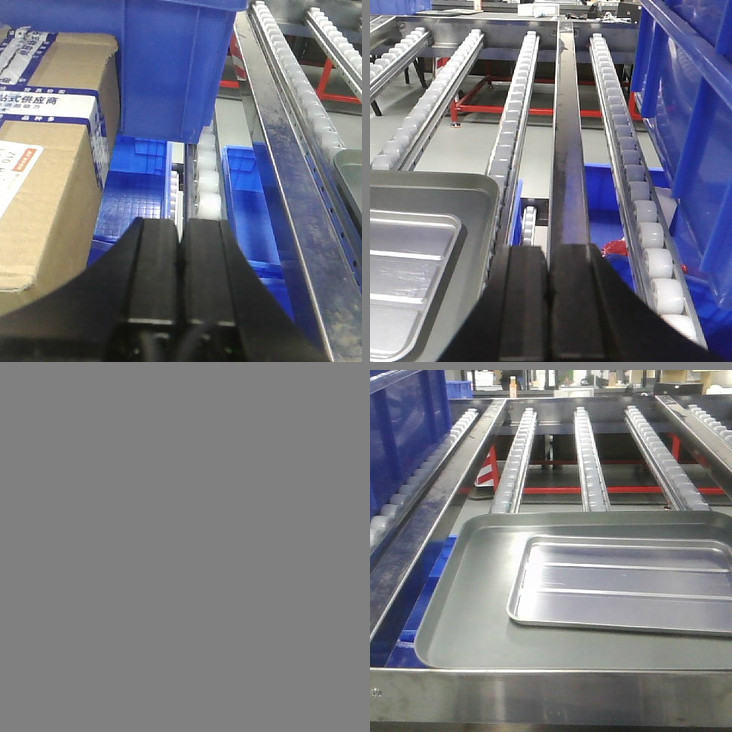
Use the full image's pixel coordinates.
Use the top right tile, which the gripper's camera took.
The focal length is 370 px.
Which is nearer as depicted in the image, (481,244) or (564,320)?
(564,320)

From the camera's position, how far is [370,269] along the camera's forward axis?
31.5 cm

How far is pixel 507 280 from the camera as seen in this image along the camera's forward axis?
9.3cm

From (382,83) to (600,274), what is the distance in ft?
2.479

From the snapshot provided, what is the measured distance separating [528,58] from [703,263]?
0.643 m

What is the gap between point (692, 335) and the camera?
297 millimetres

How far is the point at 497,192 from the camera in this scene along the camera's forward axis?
0.388m

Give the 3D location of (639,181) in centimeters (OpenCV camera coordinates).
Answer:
(11.0, 0.0, 46.4)

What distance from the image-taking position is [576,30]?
1012 millimetres

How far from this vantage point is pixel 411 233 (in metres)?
0.347

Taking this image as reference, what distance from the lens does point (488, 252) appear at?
324mm

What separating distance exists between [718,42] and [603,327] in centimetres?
28.5

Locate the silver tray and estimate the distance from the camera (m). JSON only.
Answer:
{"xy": [371, 279], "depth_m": 0.305}

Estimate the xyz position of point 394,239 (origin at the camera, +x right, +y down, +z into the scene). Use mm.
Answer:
(-145, 54, 342)

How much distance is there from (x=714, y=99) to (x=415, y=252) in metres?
0.291

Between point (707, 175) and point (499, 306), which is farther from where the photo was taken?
point (707, 175)

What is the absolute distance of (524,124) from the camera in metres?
0.593

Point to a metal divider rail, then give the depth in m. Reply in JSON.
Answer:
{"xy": [564, 136], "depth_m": 0.517}

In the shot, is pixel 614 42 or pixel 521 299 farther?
pixel 614 42
